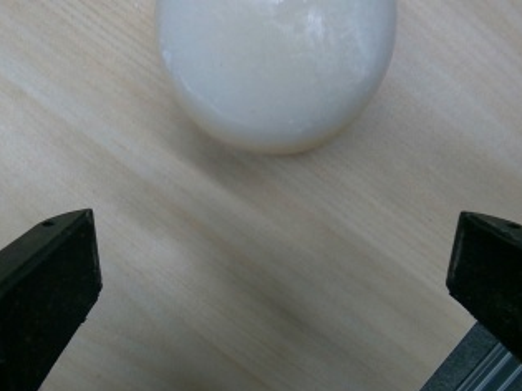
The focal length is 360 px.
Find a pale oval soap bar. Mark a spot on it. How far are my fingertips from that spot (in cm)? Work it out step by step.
Where the fingertips would meet: pixel (269, 226), depth ~ 11.2 cm
Pale oval soap bar: pixel (277, 62), depth ~ 9.2 cm
Ahead = object depth - fingertip depth = 9.2 - 11.2 = -2.0 cm
Right of the fingertips ~ 0.0 cm
Down from the fingertips ~ -4.3 cm
Straight-line distance = sqrt(ahead**2 + right**2 + down**2) = sqrt((-2.0)**2 + 0.0**2 + (-4.3)**2) = 4.7 cm
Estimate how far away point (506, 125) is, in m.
0.13
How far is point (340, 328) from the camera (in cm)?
14.0
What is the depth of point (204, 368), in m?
0.14
